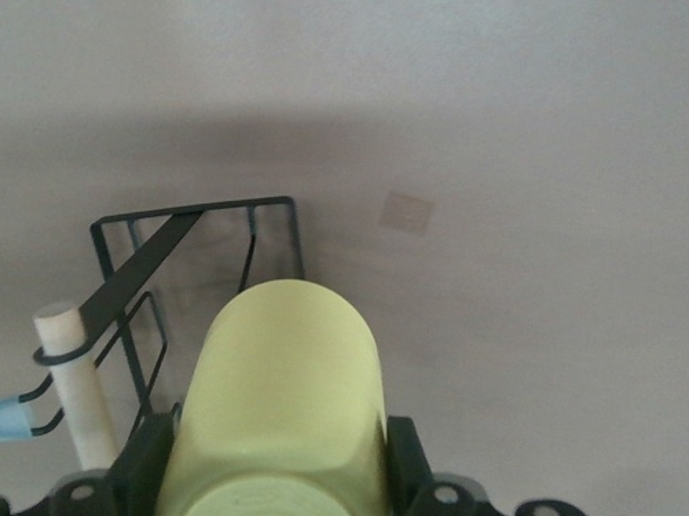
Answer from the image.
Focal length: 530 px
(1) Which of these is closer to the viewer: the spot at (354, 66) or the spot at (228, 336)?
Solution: the spot at (228, 336)
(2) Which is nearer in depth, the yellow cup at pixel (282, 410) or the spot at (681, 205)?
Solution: the yellow cup at pixel (282, 410)
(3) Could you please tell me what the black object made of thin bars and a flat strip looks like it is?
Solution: It appears to be a black metal wire rack or stand.
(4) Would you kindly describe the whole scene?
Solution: A smooth, pale yellow-green object, which looks like a cup, is at the bottom of the view between black gripper parts. To its left is a black wire frame, with a white cylindrical piece and a bit of light blue near it. The background is a plain greyish surface with soft shadows and a small, faint tan square.
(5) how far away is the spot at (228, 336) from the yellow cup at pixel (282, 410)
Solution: approximately 5.3 cm
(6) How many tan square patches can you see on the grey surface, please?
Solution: There is one tan square patch on the grey surface.
